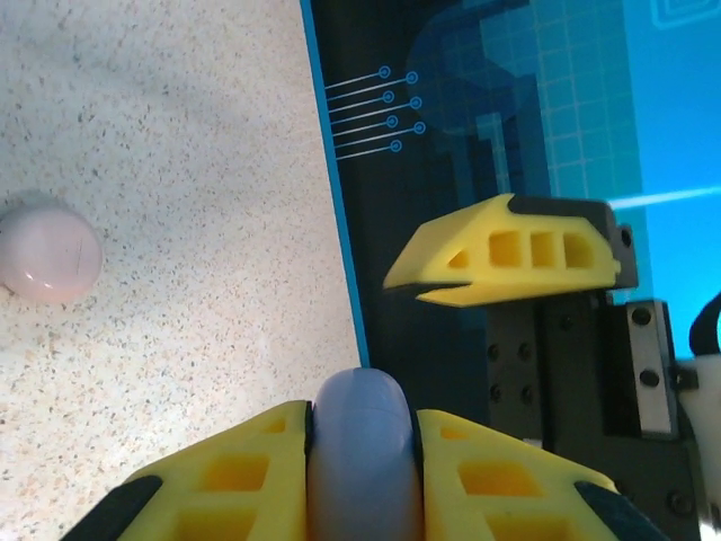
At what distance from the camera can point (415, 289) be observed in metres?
0.115

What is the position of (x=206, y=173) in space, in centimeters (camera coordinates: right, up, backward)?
(-12.8, 8.0, -36.3)

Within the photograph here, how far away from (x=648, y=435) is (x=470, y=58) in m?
0.592

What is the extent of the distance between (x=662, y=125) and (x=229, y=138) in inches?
20.88

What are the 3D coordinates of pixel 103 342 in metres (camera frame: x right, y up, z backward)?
(-0.149, -0.042, -0.251)

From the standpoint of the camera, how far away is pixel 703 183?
0.546 metres

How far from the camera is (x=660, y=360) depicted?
0.459 ft

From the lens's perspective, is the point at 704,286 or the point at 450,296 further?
the point at 704,286

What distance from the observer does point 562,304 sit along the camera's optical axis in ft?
0.528

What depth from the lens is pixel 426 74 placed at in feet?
2.078

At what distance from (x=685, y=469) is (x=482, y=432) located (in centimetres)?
9.1

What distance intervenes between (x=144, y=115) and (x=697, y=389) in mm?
342

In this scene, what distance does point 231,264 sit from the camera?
0.379 metres

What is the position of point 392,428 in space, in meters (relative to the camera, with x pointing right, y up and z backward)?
(0.006, -0.027, -0.076)

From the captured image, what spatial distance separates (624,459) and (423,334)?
54.5cm

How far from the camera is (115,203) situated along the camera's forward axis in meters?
0.272

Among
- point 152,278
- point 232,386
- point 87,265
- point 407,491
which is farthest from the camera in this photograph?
point 232,386

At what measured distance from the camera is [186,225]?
33.1 centimetres

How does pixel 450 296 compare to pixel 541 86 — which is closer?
pixel 450 296

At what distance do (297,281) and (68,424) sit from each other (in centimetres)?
28.9

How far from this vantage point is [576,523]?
5.3 cm

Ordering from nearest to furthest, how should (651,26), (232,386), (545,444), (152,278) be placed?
1. (545,444)
2. (152,278)
3. (232,386)
4. (651,26)

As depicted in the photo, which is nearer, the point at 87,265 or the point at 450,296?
the point at 450,296
